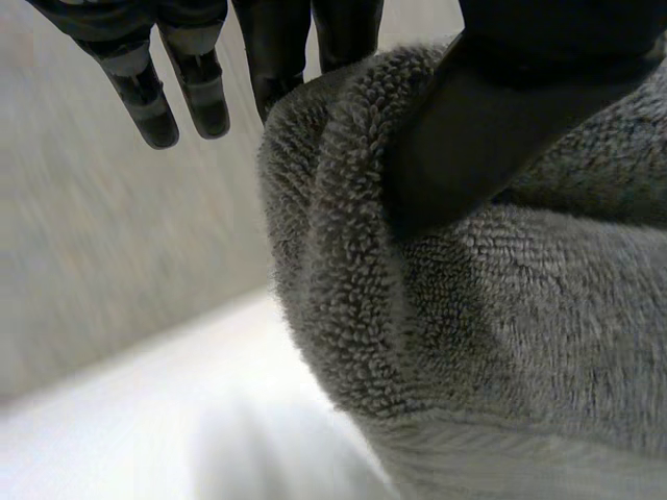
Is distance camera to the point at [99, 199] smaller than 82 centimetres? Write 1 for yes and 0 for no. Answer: 1
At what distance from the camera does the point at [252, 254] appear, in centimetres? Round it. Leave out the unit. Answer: 64
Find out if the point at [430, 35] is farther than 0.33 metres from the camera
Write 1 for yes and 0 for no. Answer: 1
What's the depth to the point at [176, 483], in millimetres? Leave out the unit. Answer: 293
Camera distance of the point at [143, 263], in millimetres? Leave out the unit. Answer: 577
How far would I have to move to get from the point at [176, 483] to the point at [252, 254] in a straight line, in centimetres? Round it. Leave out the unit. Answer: 38
